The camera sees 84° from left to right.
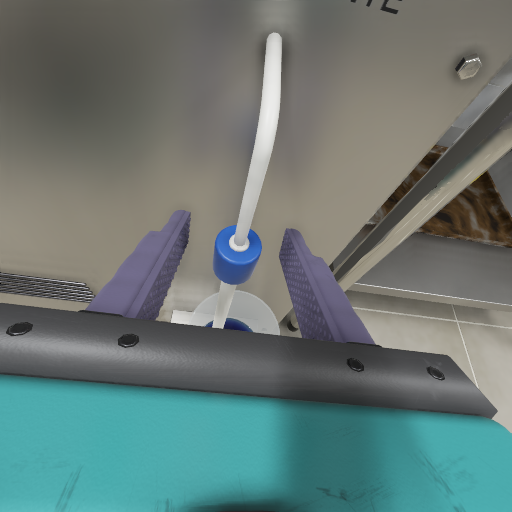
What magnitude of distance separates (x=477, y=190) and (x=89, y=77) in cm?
87.2

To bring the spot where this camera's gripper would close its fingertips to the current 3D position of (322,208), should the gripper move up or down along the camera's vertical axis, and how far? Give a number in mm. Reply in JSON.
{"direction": "up", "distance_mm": 22}

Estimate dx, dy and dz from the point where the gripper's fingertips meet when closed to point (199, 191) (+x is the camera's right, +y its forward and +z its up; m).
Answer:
(-0.029, 0.009, 0.034)

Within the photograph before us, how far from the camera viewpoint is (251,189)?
0.401 feet

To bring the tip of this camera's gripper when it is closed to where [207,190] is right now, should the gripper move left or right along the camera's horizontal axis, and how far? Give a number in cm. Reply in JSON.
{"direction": "left", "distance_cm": 2.3}

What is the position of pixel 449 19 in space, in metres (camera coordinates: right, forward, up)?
(0.081, 0.119, 0.099)

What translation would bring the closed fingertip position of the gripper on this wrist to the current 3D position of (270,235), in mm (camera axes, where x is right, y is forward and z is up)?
(27, 54, 4)

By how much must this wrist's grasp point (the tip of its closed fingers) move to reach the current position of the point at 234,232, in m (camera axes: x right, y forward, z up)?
(0.001, -0.039, -0.001)

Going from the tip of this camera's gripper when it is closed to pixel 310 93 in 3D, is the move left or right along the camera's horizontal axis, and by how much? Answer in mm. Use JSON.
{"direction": "right", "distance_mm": 43}

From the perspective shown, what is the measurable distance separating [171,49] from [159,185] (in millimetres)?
97

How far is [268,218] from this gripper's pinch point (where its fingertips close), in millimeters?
44

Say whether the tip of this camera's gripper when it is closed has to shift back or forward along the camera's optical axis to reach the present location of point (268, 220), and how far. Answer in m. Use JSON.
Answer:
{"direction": "forward", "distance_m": 0.035}

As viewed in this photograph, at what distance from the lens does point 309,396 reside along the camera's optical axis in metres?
0.065

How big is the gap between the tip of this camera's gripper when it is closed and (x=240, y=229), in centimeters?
5.9

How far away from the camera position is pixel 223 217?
242mm

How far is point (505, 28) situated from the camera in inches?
4.73

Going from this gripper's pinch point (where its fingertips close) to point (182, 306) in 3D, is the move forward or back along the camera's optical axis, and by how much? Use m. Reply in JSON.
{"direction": "forward", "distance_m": 0.232}

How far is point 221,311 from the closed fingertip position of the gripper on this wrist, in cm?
8.0

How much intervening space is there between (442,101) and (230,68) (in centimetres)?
11.1

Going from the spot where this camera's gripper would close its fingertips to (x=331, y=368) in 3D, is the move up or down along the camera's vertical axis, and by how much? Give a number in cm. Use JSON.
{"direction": "down", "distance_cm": 4.4}
